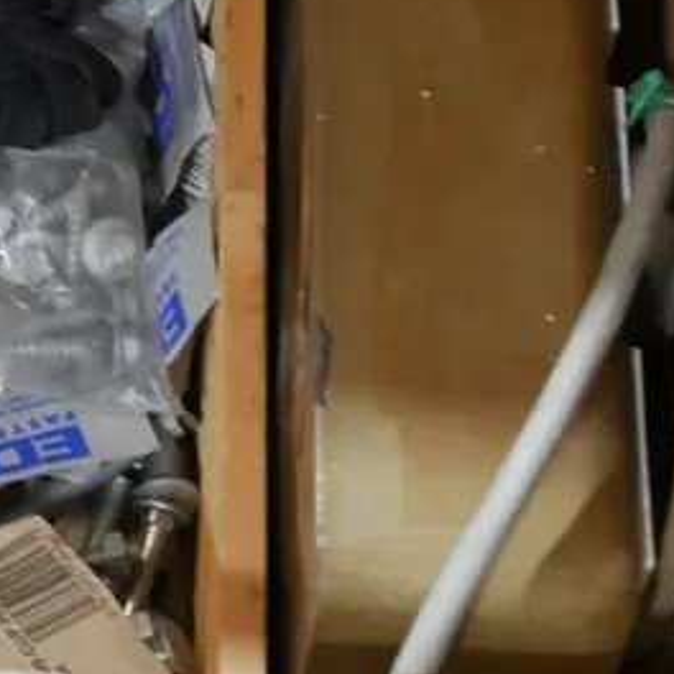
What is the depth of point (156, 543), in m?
0.81
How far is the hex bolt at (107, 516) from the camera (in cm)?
85.4
